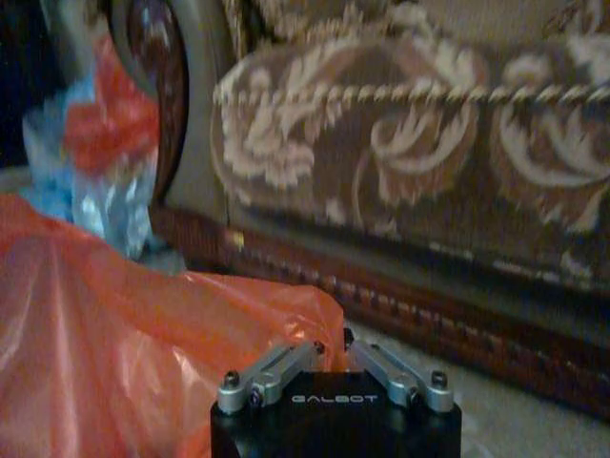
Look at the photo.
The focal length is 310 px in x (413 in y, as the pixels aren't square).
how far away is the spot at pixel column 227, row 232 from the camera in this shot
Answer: 74.7 cm.
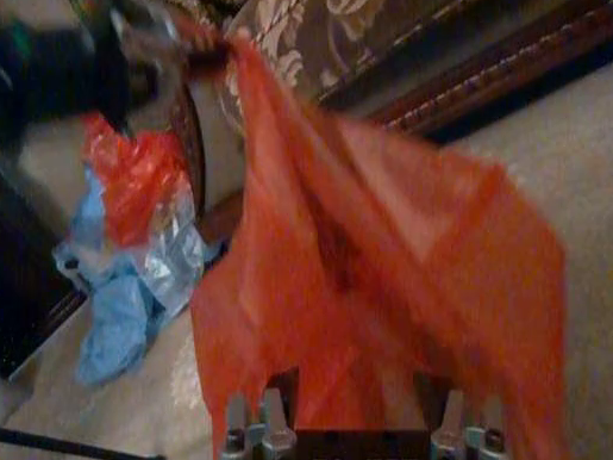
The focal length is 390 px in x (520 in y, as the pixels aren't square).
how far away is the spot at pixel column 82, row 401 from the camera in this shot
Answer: 125.4 cm.
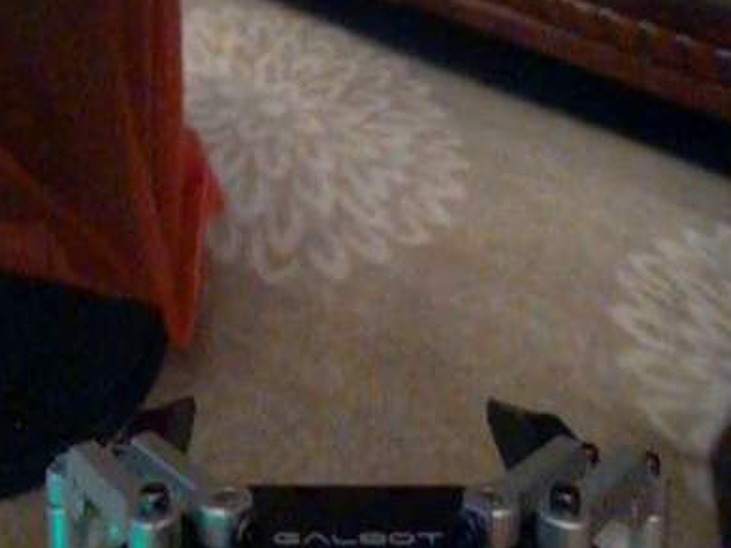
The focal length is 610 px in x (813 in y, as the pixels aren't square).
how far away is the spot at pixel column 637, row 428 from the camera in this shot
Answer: 49.1 cm.
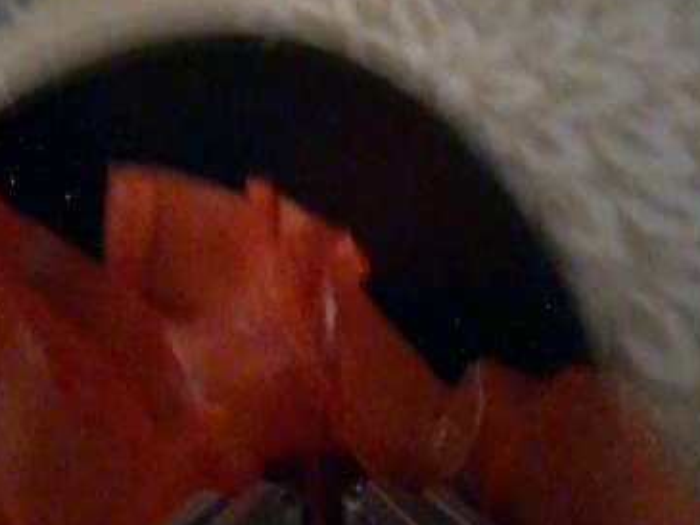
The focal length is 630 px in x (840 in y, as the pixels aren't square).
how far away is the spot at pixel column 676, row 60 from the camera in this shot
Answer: 47.5 cm.
